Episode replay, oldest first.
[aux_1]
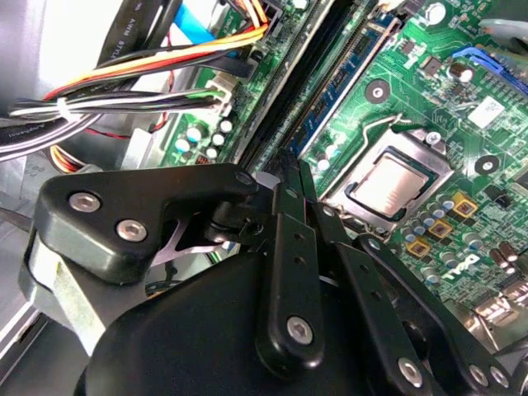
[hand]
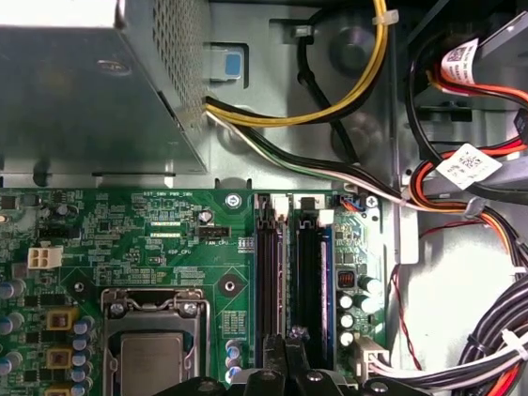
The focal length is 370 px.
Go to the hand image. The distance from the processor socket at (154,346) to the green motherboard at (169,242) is 5 cm.
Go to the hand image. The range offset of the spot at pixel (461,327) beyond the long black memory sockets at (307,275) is 3 cm.
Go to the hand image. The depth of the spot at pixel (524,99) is 13 cm.
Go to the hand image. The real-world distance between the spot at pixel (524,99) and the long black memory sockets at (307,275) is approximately 11 cm.
